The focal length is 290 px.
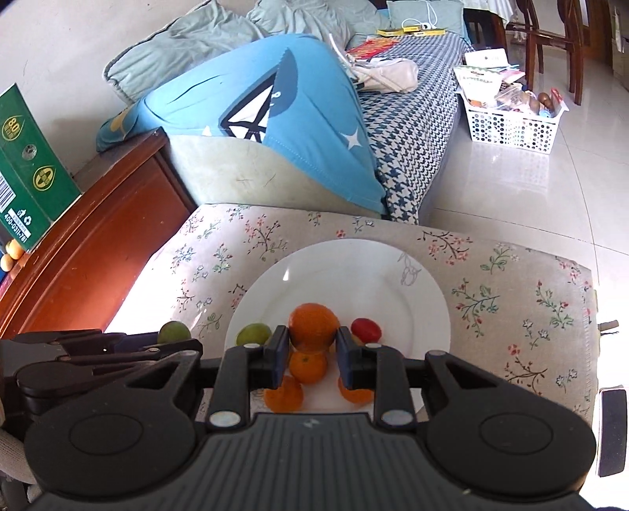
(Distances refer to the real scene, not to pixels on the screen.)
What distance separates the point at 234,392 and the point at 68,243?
1.294ft

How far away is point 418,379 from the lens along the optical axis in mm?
86

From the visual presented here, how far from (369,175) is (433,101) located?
1.507ft

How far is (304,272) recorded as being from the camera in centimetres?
30.2

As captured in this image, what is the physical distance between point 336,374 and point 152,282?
31.3 cm

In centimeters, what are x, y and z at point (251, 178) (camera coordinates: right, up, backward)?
(-7.8, 11.6, -37.6)

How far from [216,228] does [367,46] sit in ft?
3.677

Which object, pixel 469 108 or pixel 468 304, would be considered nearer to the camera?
pixel 468 304

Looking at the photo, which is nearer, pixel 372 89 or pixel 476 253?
pixel 476 253

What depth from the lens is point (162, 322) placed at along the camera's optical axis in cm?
33.9

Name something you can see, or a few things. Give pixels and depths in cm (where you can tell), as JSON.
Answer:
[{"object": "white perforated basket", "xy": [511, 125], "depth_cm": 78.3}, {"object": "green fruit", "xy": [173, 331], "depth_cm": 20.7}, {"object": "green box", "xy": [27, 165]}, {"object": "white plate", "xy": [354, 271], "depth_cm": 28.6}, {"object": "orange", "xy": [313, 326]}]

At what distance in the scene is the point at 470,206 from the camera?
77.9cm

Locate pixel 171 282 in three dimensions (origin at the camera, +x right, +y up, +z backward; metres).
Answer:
(-0.194, -0.025, -0.378)

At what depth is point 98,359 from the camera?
5.32 inches

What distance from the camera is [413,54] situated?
2.497 feet

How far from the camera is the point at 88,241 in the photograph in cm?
33.2

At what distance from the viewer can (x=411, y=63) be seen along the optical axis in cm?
50.0

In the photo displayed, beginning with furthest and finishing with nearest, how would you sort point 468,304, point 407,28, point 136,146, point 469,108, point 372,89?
point 407,28, point 469,108, point 372,89, point 136,146, point 468,304
